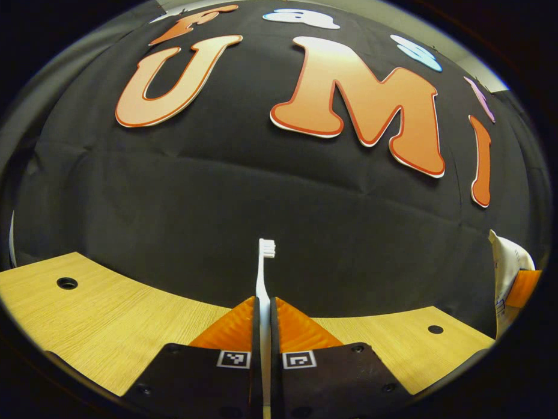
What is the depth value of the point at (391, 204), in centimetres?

32.9 centimetres

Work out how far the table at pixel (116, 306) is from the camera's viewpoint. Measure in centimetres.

23.1 centimetres

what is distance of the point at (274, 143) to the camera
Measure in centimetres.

30.5 centimetres

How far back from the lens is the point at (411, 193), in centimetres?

32.5 centimetres

